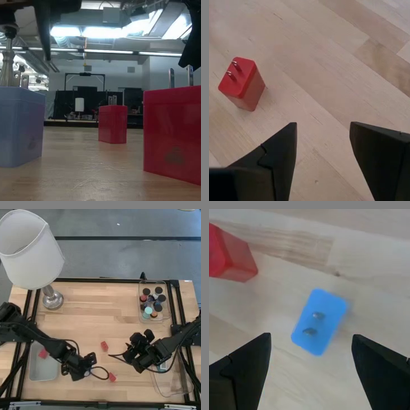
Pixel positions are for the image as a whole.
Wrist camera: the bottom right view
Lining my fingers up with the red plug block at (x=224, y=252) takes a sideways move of 7 centimetres to the left.
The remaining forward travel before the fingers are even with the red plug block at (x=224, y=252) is 8 centimetres.
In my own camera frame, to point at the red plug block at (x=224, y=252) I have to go up.
